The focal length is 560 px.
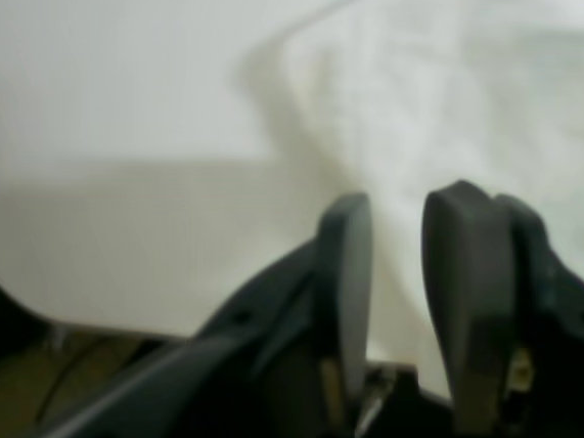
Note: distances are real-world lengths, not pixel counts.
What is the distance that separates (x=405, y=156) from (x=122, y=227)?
128mm

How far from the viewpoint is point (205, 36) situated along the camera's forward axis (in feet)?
0.66

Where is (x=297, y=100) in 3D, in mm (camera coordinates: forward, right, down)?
(187, 3, -38)

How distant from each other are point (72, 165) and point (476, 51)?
171 millimetres

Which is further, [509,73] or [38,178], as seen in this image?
[38,178]

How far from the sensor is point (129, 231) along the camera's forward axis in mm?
245

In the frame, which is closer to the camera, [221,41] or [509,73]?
[509,73]

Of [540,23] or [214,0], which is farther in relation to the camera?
[214,0]

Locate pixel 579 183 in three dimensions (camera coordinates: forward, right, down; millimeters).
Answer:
(142, 79, -10)

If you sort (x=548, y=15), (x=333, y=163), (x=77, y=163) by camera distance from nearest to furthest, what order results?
(x=548, y=15), (x=333, y=163), (x=77, y=163)

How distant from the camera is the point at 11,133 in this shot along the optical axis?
266mm

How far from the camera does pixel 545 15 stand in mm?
138

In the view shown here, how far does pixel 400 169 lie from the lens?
172 mm

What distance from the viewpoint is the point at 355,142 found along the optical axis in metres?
0.18

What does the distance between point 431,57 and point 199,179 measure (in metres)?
0.10

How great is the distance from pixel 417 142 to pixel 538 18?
0.05 meters

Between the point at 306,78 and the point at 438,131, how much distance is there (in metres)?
0.05

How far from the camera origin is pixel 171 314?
9.58 inches

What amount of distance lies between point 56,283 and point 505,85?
0.22m

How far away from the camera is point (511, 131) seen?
5.86 inches

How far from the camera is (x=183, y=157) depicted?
8.65 inches

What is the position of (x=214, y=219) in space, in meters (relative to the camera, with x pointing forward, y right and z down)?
(0.219, -0.027, 0.001)

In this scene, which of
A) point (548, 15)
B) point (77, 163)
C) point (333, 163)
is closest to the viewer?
point (548, 15)
